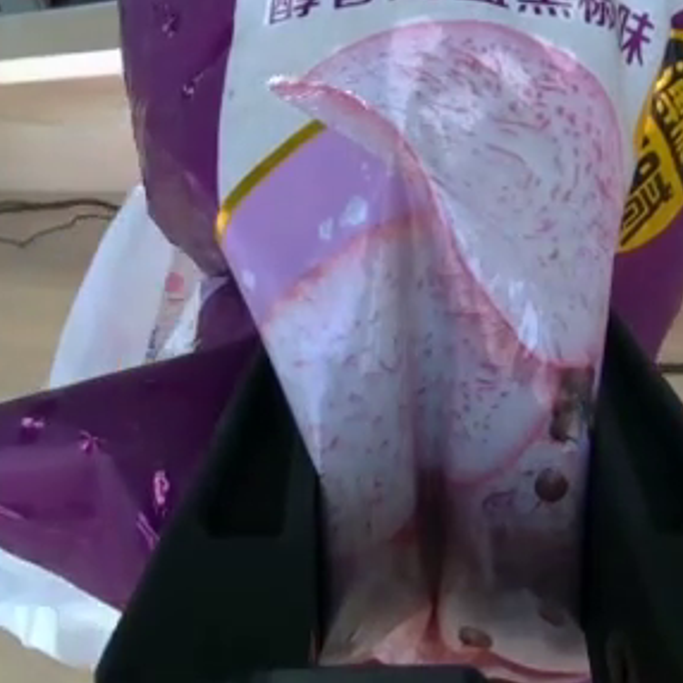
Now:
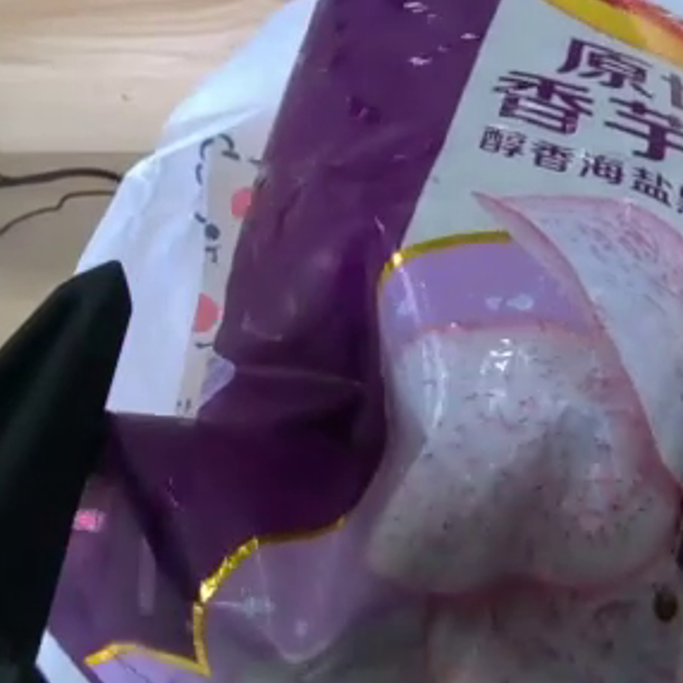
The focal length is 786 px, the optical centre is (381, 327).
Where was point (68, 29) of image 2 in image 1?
[82, 99]
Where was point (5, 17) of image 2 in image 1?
[35, 89]
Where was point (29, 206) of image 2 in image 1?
[47, 224]
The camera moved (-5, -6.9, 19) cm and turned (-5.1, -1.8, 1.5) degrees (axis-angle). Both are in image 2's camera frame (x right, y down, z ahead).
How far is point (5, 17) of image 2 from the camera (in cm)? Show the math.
Same point in image 1: (35, 89)
Lens distortion: small
Without the rotation = (35, 89) rotated by (5.1, 1.8, -1.5) degrees = (47, 23)
Shift in x = 47 - 5 = 42 px
Pixels from centre = 47 - 381 = -334 px
Depth = (focal length · move right - pixels from centre · move ahead) / shift = (786 · (-5) - (-334) · 19) / 42 = (-3930 - (-6346)) / 42 = 2416 / 42 = 57.5 cm
